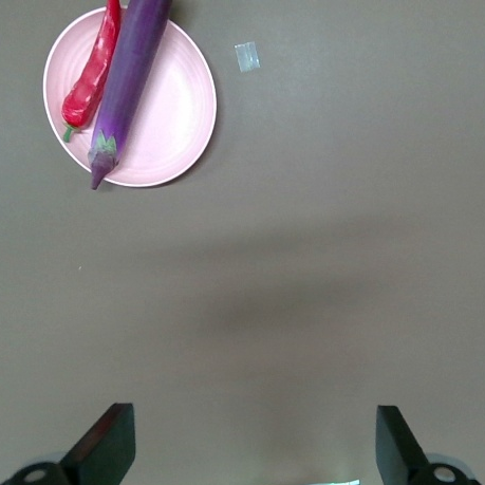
Would the gripper still be short of the small pale scrap after advancing 60 cm in the direction it points?
Answer: no
Which side of the fingers is the small pale scrap on, and how far over?
Answer: left 3.6 cm
